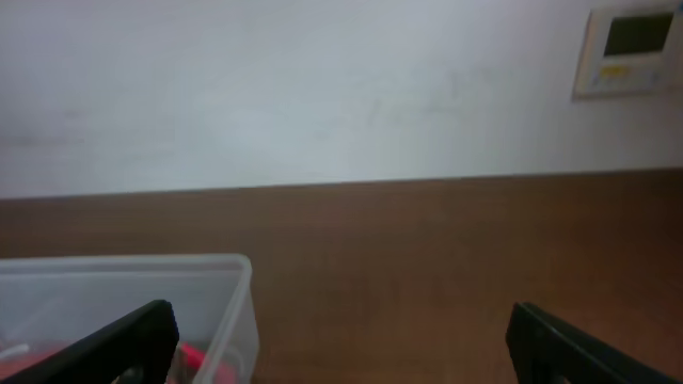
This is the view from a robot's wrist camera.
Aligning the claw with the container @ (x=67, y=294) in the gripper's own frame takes 26.9 cm to the left and 16.4 cm down.
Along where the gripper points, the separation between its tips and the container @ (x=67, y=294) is 19.2 cm.
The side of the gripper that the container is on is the left.
